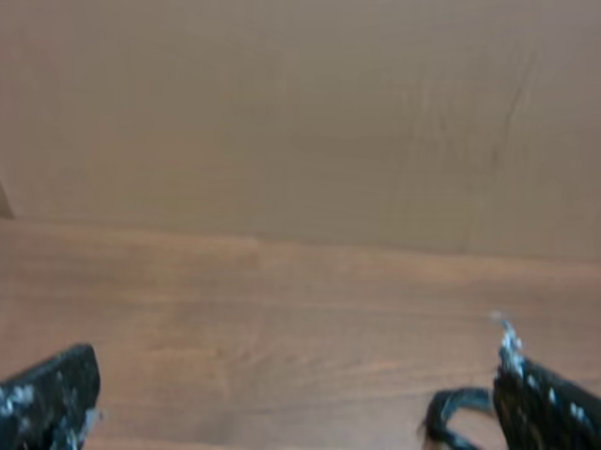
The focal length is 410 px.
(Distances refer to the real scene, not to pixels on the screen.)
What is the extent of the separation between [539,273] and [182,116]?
0.650 meters

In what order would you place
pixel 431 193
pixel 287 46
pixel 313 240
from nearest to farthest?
1. pixel 287 46
2. pixel 431 193
3. pixel 313 240

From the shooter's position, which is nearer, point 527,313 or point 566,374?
point 566,374

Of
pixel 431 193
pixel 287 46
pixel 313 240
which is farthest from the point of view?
pixel 313 240

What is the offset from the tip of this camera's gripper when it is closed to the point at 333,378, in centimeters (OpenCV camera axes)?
(4.1, 15.5, 40.4)

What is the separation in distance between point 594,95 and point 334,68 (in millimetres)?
383

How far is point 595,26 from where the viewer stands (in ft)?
1.770

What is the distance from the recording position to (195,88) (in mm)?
594

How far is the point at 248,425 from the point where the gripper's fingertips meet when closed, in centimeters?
39.7

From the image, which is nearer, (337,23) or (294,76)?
(337,23)

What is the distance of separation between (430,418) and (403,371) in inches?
2.59

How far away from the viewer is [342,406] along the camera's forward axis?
46.8cm

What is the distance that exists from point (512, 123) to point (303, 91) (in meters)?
0.321

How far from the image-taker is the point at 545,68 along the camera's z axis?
570mm

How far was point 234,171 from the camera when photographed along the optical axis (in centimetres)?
66.6

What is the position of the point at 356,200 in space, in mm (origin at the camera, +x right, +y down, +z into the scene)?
(94, -41, 691)

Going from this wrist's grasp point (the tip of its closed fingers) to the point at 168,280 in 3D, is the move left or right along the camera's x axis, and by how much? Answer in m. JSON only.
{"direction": "left", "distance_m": 0.201}

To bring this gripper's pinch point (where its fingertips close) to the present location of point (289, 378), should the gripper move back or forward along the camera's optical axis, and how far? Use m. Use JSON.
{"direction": "forward", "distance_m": 0.399}

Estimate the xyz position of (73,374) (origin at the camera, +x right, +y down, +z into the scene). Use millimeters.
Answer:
(-48, 31, 85)

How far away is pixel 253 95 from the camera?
599 millimetres

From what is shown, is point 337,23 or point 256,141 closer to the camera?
point 337,23

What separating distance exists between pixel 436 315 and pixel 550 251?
0.309m

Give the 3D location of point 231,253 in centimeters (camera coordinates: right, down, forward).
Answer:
(-11.7, 4.7, 68.8)

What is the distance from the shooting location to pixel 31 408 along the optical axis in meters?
0.072

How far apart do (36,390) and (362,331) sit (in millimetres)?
522

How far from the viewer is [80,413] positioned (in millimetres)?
88

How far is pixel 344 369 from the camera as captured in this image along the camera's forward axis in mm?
511
